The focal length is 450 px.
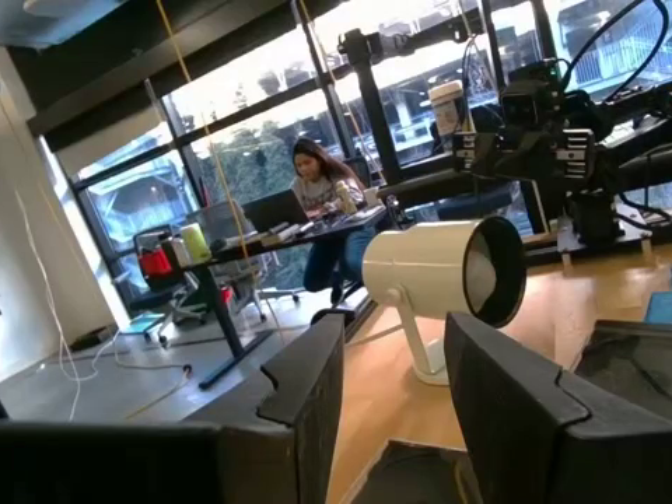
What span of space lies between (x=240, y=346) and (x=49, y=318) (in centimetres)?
222.8

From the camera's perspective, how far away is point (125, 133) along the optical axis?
4117 mm

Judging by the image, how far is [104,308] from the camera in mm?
4592

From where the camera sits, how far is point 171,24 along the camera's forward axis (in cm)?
352.6

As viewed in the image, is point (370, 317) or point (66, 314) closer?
point (370, 317)

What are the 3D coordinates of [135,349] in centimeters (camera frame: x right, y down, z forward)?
(-181.7, 88.3, 415.9)

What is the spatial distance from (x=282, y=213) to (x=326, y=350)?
2.49 meters

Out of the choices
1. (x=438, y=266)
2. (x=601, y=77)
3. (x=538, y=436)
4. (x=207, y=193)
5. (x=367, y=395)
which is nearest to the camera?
(x=538, y=436)

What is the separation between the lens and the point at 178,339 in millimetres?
4015

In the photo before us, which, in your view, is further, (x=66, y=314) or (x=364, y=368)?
(x=66, y=314)

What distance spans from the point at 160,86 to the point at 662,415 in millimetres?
4247

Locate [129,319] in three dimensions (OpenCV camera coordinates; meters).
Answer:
(-2.120, 0.700, 4.726)

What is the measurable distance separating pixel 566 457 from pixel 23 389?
4943 mm

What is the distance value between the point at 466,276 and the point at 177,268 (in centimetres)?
247.8

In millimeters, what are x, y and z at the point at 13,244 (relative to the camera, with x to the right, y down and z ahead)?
(-2831, -67, 4062)

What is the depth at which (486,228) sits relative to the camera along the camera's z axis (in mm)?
441

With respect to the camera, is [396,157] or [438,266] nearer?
[438,266]

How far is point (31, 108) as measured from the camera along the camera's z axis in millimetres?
4262

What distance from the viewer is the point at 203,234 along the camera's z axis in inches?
102.62

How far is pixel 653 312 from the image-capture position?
1.463 ft

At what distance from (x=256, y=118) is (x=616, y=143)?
332.0 cm

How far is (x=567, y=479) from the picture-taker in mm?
59

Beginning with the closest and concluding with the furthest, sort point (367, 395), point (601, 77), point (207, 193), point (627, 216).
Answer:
1. point (367, 395)
2. point (627, 216)
3. point (601, 77)
4. point (207, 193)
